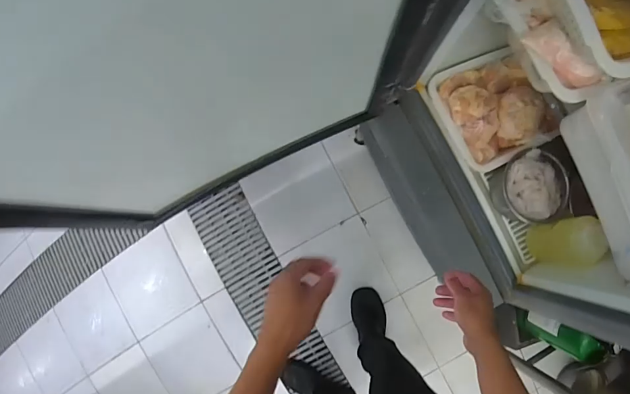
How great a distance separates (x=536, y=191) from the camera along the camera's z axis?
2.099ft

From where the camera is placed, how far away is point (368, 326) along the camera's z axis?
1.196 meters

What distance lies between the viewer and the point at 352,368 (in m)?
1.194

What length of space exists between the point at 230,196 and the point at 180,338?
1.639ft

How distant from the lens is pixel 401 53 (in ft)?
1.664

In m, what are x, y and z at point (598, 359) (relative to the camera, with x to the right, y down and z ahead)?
(0.682, 0.375, 0.745)

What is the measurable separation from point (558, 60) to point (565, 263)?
1.308 ft

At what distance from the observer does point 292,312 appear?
1.461 feet

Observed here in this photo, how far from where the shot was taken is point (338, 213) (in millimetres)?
1288

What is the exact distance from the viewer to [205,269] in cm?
128.2

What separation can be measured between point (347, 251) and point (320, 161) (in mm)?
305

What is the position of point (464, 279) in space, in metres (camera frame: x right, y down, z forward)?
(0.238, 0.129, 0.605)

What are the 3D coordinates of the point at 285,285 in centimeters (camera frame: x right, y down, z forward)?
(-3.7, 10.4, 47.4)

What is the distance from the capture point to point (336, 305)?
4.132ft

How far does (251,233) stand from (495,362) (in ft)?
3.156

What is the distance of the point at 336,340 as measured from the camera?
1229 mm
